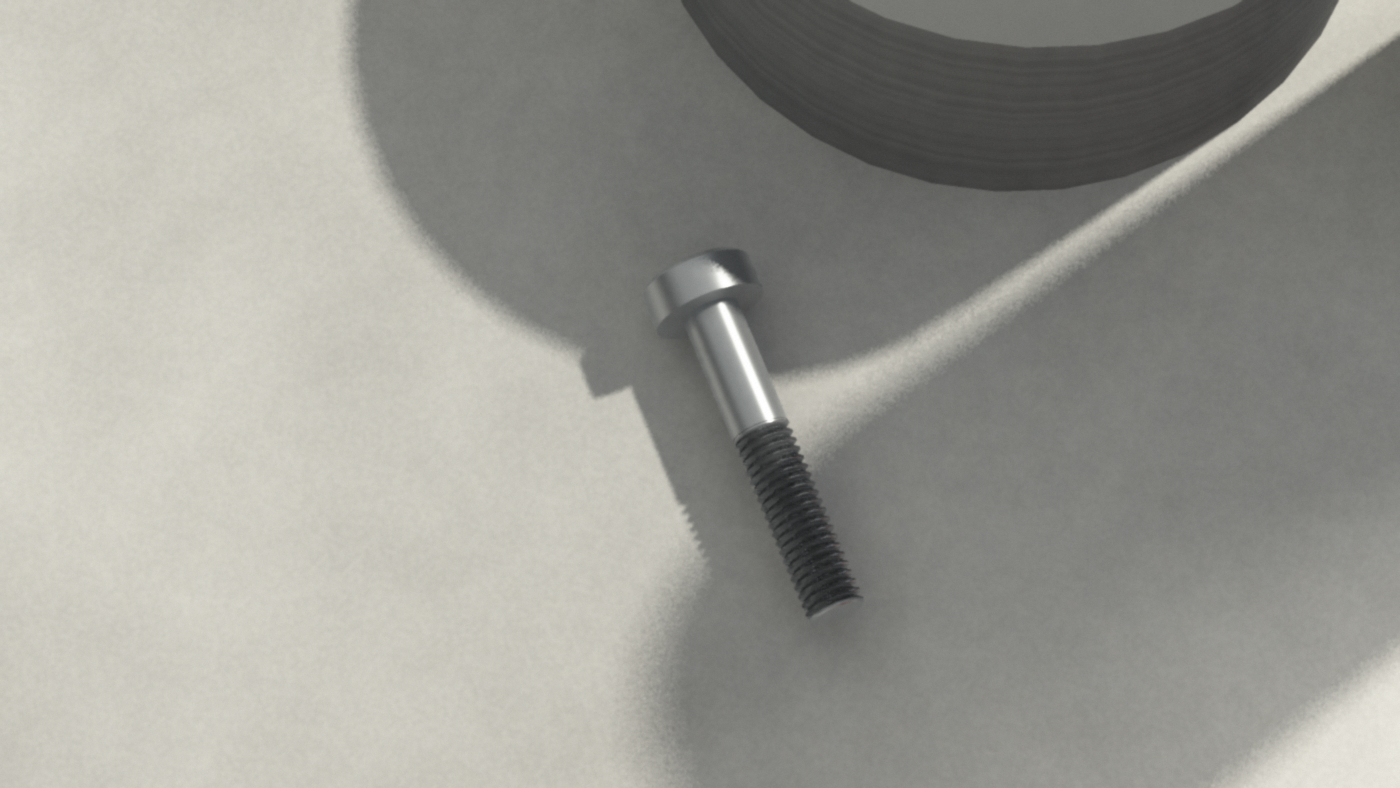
(1) The bolt at <755, 418> is how far from the camera?
Solution: ~47.9 cm
(2) Tell me the distance from the camera to pixel <753, 222>.
Solution: ~50.0 cm
(3) What's the camera depth reading for pixel <611, 589>?
Solution: ~48.4 cm
(4) Compute the depth of pixel <22, 482> in camera coordinates.
Solution: ~48.8 cm
(5) Report the point-to-point distance between the bolt at <755, 418> and pixel <221, 520>.
Solution: ~7.2 cm
(6) How far into the scene is pixel <221, 520>, counting from the camera?
Solution: ~48.7 cm
